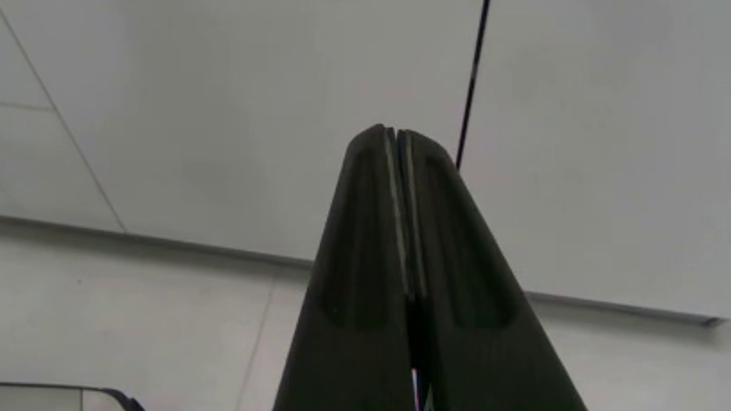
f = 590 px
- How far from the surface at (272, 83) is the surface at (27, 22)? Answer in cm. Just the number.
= 21.4
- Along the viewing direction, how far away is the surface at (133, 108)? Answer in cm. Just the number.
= 55.6
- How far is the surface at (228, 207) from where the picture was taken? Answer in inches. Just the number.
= 26.8
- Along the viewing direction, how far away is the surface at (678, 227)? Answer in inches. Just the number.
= 23.9
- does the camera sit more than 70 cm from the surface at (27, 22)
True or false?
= False.
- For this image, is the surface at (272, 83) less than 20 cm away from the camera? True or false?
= False.
